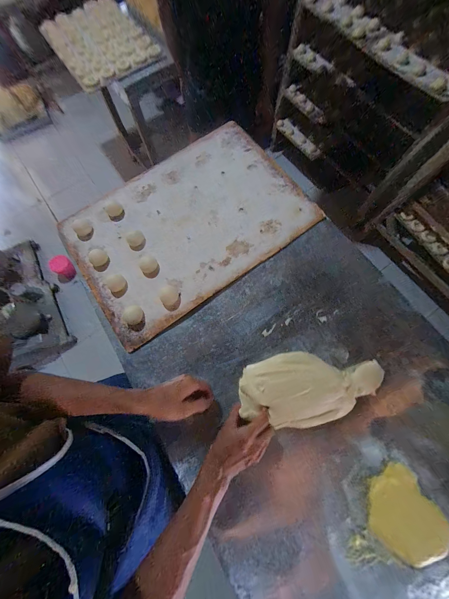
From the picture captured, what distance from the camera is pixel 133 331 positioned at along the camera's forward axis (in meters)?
0.507

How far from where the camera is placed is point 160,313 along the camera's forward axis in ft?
1.697

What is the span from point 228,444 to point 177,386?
0.137m

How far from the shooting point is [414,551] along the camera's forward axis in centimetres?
37.7

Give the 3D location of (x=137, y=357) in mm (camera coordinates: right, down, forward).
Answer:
(-198, 132, 493)

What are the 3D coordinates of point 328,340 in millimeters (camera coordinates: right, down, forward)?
(239, 95, 498)

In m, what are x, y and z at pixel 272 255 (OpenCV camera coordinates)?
(0.121, -0.112, 0.548)

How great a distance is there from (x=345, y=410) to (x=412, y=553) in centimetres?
24.1

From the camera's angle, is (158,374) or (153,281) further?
(153,281)

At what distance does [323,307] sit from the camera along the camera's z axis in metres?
0.516

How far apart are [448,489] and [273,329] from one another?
425mm

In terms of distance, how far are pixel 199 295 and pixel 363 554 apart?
22.46 inches

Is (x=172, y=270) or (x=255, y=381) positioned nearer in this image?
(x=255, y=381)

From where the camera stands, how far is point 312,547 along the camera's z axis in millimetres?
396

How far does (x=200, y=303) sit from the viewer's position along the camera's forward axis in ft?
1.714

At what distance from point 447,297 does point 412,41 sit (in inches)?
20.59

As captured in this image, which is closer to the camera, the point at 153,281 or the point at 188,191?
the point at 153,281

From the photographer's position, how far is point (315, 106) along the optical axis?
49.3 cm

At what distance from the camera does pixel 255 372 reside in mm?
450

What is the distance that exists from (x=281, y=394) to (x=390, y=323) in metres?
0.304

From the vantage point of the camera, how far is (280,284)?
0.533 m
